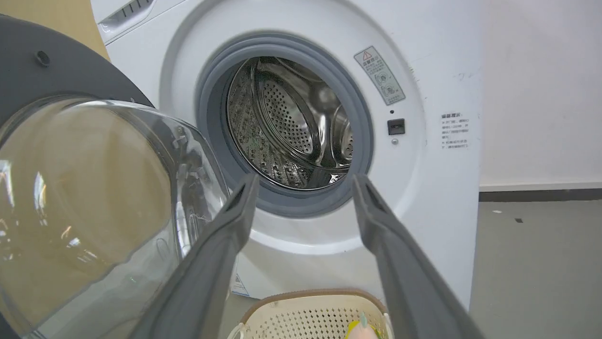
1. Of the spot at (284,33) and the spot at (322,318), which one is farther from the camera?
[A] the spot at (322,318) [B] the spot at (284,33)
A
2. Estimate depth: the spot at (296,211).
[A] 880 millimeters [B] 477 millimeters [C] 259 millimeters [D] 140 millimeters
B
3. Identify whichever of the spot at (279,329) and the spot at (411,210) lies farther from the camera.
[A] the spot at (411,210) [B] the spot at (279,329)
B
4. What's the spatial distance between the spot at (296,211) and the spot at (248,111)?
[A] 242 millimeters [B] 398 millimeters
B
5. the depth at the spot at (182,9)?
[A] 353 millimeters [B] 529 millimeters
A
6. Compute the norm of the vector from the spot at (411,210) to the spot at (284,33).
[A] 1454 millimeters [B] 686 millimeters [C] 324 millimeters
C
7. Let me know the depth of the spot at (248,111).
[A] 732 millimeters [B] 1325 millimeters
A
